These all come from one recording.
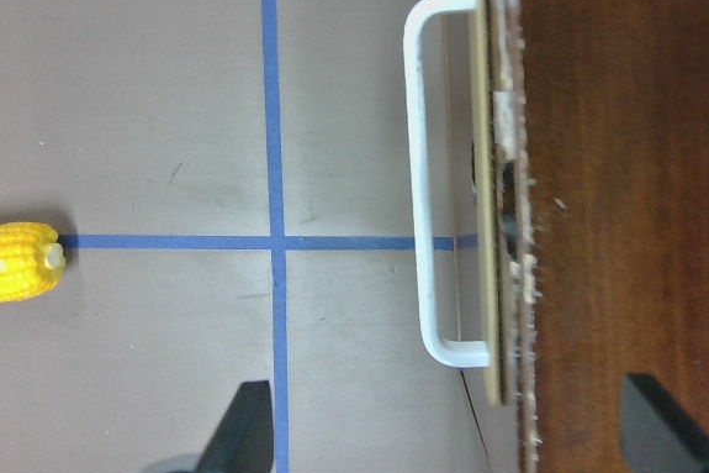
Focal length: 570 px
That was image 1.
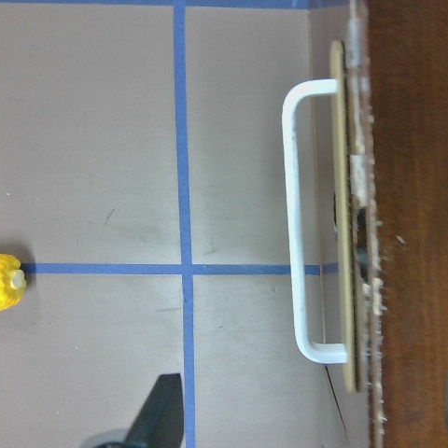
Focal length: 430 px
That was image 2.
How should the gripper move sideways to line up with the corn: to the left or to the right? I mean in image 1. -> Left.
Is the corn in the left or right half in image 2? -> Left.
